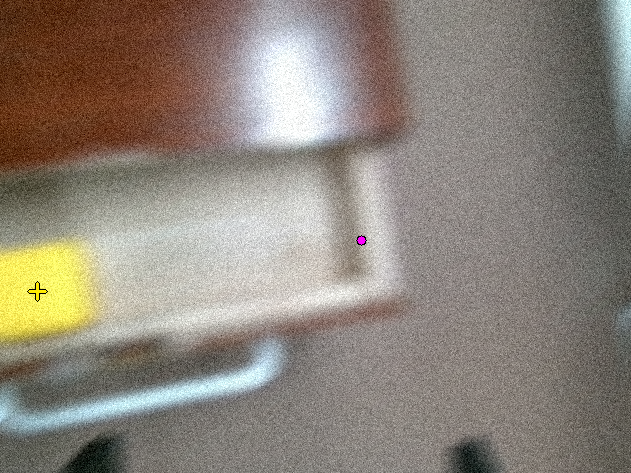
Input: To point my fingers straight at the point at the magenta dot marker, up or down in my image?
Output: up
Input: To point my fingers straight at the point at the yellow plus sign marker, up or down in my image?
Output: up
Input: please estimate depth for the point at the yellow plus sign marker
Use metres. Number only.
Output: 0.321
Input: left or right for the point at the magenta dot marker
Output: right
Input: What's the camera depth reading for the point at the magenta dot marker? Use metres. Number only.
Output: 0.379
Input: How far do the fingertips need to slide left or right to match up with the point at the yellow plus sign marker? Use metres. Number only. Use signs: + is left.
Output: 0.154
